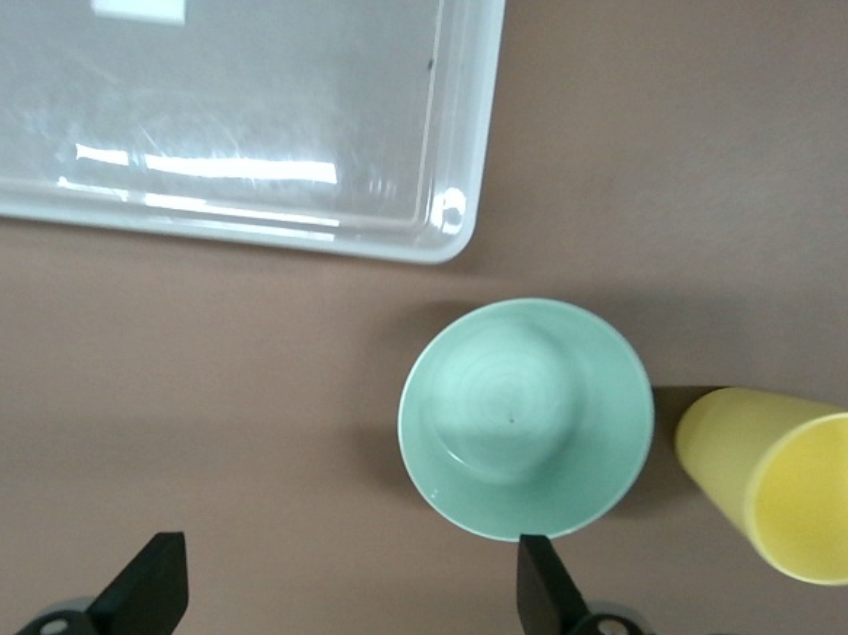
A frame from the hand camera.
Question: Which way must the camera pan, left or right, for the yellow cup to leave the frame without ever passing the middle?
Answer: Left

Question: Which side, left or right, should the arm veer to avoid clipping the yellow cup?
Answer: Left

